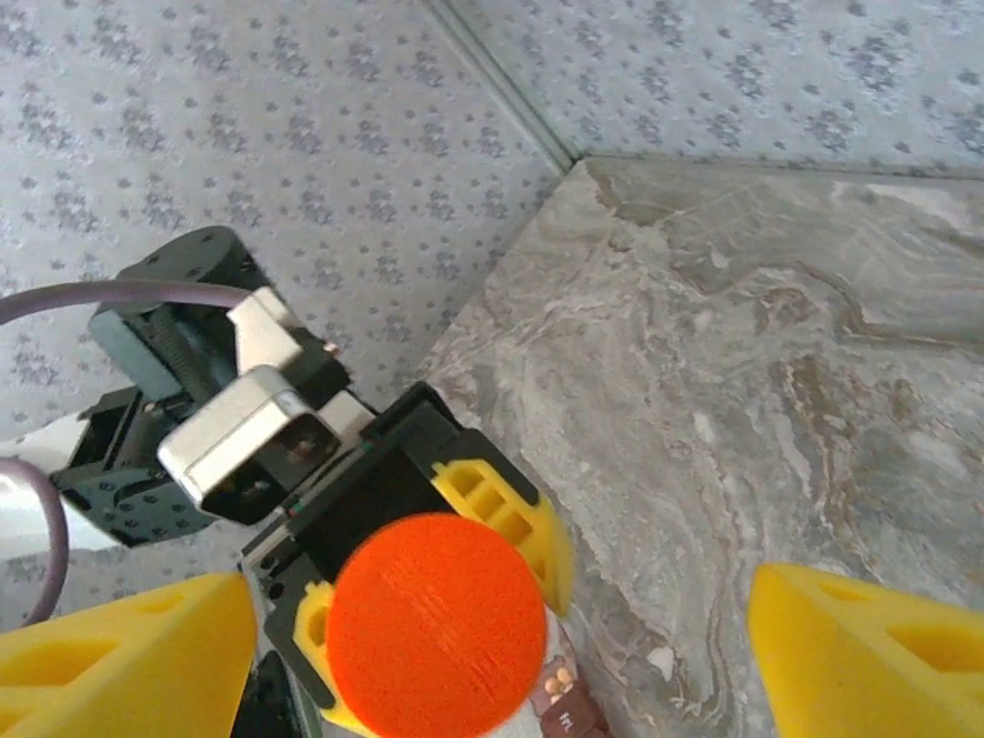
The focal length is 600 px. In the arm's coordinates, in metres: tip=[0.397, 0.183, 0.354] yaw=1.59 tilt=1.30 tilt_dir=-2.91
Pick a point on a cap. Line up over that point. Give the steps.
Cap: pixel (438, 623)
Going straight down, the gripper lands: below the picture
Error right in the picture ≈ -0.037 m
Error up in the picture ≈ 0.014 m
Picture right, in the arm's axes = (cos(yaw), sin(yaw)) = (cos(1.59), sin(1.59)) = (-0.019, 1.000)
Picture up, in the arm's axes = (-sin(yaw), cos(yaw)) = (-1.000, -0.019)
Move = error right · picture right + error up · picture up = -0.037 · (-0.019, 1.000) + 0.014 · (-1.000, -0.019) = (-0.013, -0.037) m
Target = tip + move = (0.397, 0.183) + (-0.013, -0.037) = (0.384, 0.146) m
Distance to move = √((-0.013)² + (-0.037)²) = 0.039 m
Lined up before the move (within 0.02 m)? 0.039 ≥ 0.02, so no
